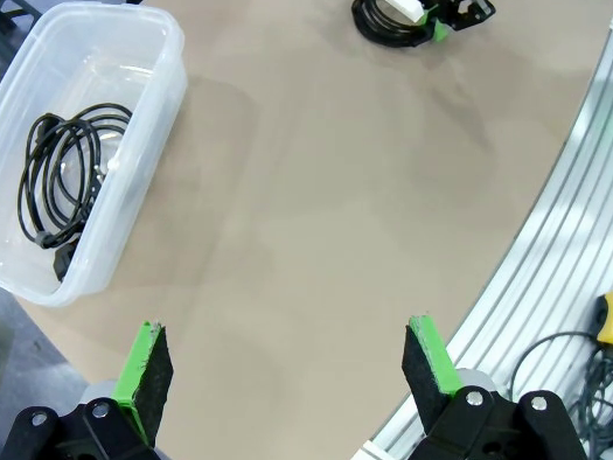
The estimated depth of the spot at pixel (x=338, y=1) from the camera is 52 centimeters.
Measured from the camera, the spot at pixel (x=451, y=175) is 47 centimeters away.
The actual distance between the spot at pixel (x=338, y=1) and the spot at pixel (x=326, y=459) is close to 57 centimeters.
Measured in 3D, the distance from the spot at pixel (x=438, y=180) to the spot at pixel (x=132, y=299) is 38 centimeters.
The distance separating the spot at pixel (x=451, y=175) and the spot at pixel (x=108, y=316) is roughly 43 centimeters.
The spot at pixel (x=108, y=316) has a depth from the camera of 45 centimeters.
